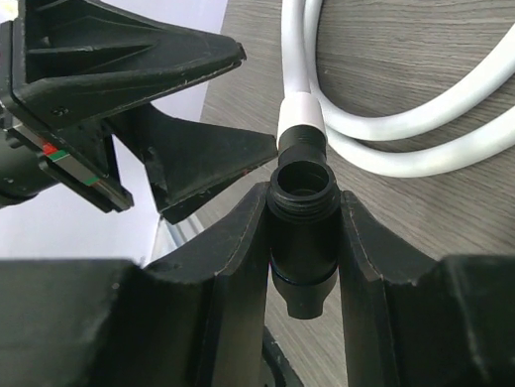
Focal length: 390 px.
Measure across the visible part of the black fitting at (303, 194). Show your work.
Actual size ≈ 7.4 cm
Edges: (303, 126), (303, 318)
Apparent size = 318 - 126 = 192 px
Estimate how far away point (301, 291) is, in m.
0.137
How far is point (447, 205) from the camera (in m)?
0.198
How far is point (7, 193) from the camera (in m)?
0.187
